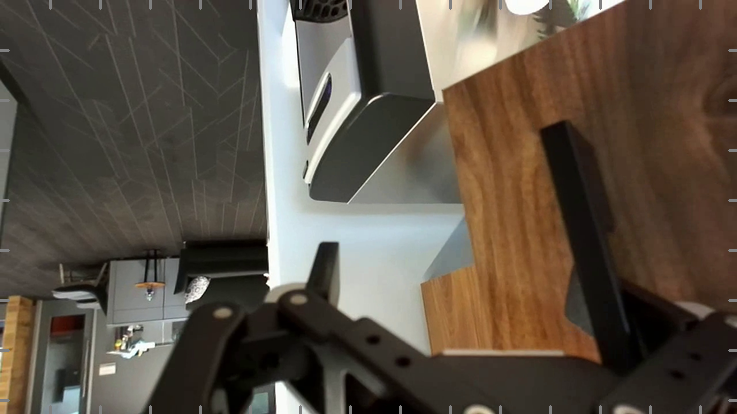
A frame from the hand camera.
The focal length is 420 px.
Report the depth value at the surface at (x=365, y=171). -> About 0.69 metres
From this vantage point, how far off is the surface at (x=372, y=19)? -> About 0.52 metres
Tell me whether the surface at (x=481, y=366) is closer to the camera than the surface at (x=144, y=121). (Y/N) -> Y
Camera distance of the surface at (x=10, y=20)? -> About 1.85 metres
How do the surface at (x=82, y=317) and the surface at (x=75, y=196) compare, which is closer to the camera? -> The surface at (x=75, y=196)
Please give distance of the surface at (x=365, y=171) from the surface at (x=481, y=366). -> About 0.61 metres
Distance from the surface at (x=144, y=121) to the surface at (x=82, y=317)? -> About 5.51 metres
